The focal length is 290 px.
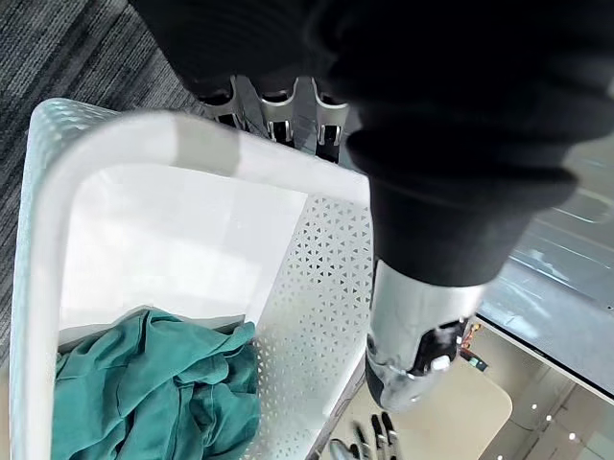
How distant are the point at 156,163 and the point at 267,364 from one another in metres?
0.323

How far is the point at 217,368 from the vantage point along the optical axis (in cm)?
30.0

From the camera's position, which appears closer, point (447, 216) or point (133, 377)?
point (447, 216)

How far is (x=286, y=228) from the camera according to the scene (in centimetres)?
31.6

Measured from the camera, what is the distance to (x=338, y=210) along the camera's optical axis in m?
0.302

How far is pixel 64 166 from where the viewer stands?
0.257 ft

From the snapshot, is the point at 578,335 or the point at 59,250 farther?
the point at 578,335

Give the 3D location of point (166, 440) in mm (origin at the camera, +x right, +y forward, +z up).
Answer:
(-133, 260, -182)

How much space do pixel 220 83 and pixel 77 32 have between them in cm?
52.1

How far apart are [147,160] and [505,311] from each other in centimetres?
55.0

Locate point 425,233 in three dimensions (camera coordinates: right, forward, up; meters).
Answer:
(0.024, 0.061, 0.001)

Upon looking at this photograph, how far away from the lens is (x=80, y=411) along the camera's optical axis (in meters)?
0.213

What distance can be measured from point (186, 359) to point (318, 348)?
13.4 cm

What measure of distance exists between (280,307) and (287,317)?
0.59 inches

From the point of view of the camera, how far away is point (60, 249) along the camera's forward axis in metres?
0.090

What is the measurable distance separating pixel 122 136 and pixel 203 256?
0.677ft

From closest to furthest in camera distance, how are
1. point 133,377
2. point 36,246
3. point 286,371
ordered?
point 36,246 < point 133,377 < point 286,371

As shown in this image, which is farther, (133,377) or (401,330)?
(133,377)

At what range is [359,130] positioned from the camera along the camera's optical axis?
0.065m

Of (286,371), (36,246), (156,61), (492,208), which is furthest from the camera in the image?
(156,61)

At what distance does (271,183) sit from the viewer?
130 mm

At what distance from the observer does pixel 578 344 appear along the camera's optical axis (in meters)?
0.423

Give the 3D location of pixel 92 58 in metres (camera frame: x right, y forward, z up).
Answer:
(-0.337, 0.438, 0.273)
